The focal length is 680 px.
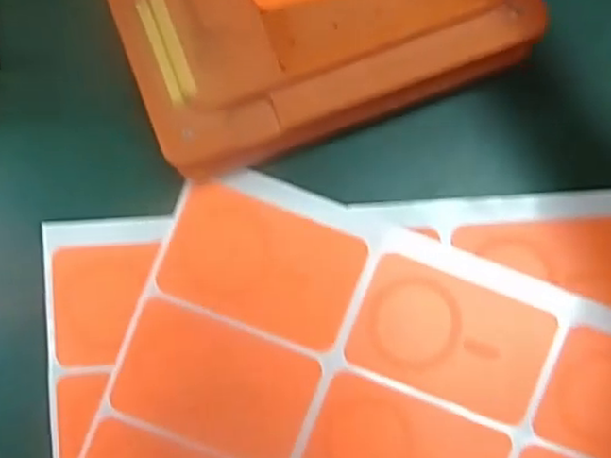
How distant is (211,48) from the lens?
0.34 metres

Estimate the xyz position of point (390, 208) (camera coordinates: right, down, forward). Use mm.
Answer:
(50, -11, 397)

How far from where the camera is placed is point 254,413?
1.263ft

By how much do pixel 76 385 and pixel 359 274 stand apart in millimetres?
176

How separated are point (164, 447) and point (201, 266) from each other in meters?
0.11

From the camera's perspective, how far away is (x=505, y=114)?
430 millimetres

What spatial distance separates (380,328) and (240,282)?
8.6 centimetres

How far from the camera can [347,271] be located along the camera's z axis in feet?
1.30

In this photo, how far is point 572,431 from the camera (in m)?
0.38

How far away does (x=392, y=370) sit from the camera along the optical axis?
1.278ft

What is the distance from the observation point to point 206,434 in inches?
15.19

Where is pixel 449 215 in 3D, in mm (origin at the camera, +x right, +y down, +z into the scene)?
(85, -7, 399)

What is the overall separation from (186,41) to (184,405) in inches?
7.82

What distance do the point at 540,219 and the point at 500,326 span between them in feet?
0.22

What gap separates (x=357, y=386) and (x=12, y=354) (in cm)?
25.6

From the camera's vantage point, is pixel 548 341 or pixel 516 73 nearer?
pixel 548 341

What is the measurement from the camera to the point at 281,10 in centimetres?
34.4

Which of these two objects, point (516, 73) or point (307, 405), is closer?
point (307, 405)

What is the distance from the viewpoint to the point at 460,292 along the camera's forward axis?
15.41 inches

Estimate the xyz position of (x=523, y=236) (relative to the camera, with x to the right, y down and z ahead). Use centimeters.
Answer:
(12.9, 0.5, 40.0)
